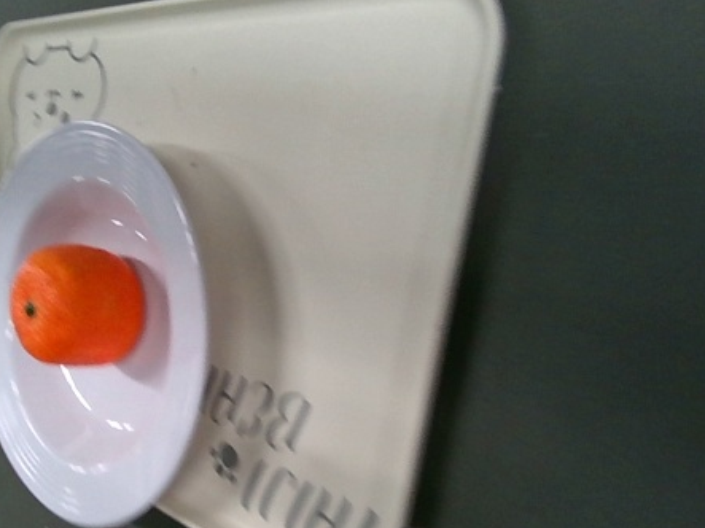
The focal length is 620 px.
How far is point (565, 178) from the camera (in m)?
0.21
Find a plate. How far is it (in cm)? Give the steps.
Position in the image: (123, 473)
Endpoints: (87, 123), (87, 527)
Span in pixels = 527 - 123 = 404 px
Physical span ~ 21.6 cm
Distance from the camera = focal length * physical span / span in pixels = 620 * 21.6 / 404 = 33.1 cm
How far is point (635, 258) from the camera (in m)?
0.20
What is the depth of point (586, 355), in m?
0.21
